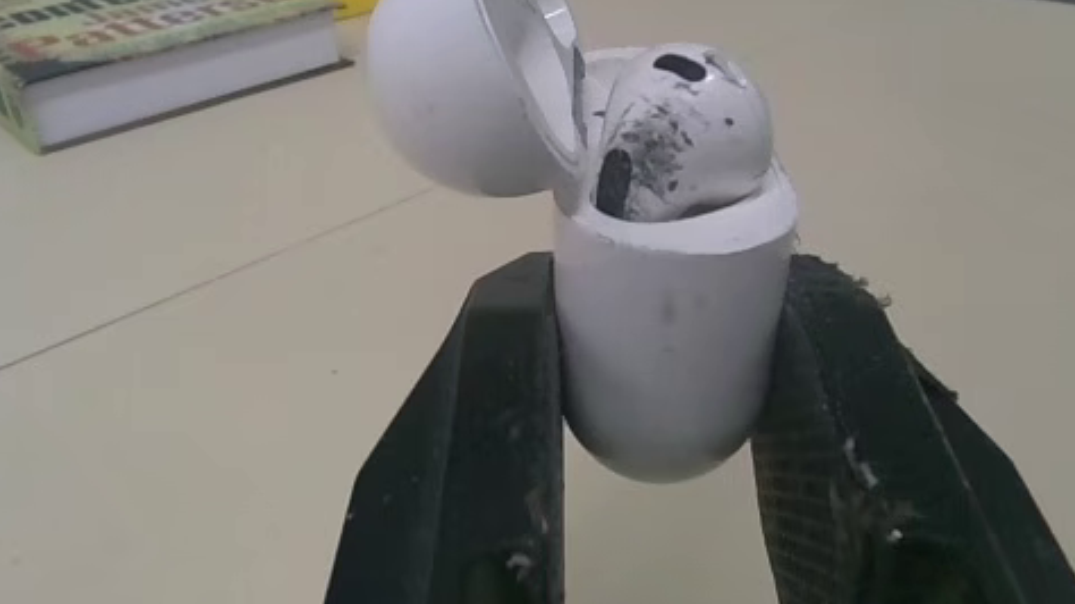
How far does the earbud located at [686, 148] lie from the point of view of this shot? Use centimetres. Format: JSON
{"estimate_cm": 7.0}
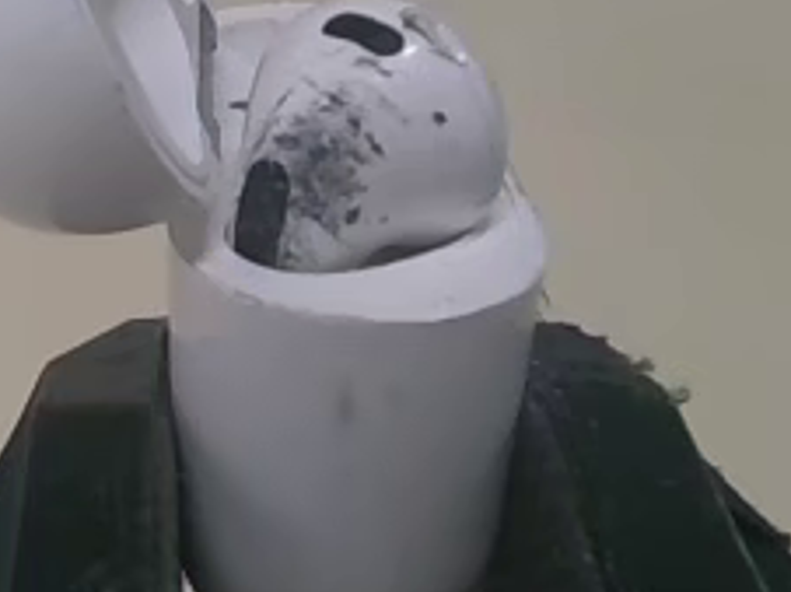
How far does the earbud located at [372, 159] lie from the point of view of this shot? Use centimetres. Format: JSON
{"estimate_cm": 7.1}
